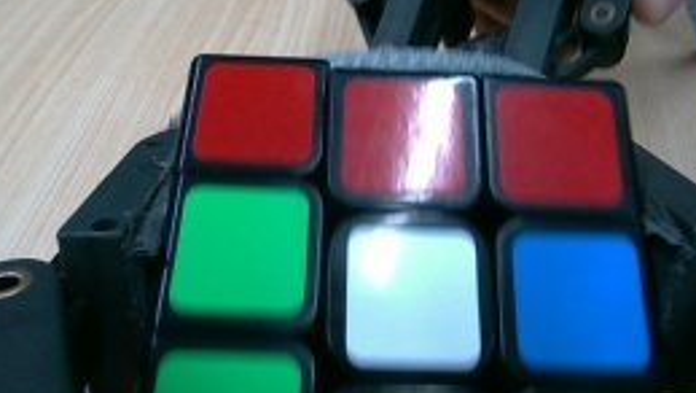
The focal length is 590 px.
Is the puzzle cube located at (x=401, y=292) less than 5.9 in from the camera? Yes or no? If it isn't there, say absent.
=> Yes.
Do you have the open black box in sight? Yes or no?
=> No.
